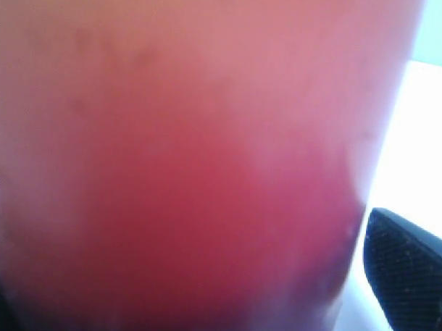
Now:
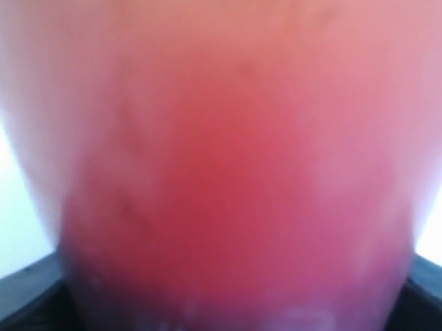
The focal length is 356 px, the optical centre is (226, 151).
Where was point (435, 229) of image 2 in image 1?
[394, 152]
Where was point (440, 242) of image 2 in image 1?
[403, 162]
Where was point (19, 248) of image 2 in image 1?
out of view
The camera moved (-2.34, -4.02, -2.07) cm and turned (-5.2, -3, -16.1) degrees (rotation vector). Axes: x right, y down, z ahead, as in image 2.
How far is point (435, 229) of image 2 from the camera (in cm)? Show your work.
In image 1: (394, 152)
Lens distortion: small
Without the rotation = (394, 152) rotated by (5.2, 3, 16.1) degrees = (414, 170)
Disparity in y = 170 - 229 = -59 px
Pixels from centre = 170 - 151 = 19 px
Depth = (focal length * move down - pixels from centre * move ahead) / disparity = (356 * (-4.02) - 19 * (-2.07)) / (-59) = (-1431.12 - (-39.33)) / (-59) = -1391.79 / (-59) = 23.6 cm
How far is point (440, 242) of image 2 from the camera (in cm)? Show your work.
In image 1: (403, 162)
Lens distortion: small
Without the rotation = (403, 162) rotated by (5.2, 3, 16.1) degrees = (420, 182)
Disparity in y = 182 - 242 = -60 px
Pixels from centre = 182 - 151 = 31 px
Depth = (focal length * move down - pixels from centre * move ahead) / disparity = (356 * (-4.02) - 31 * (-2.07)) / (-60) = (-1431.12 - (-64.17)) / (-60) = -1366.95 / (-60) = 22.8 cm
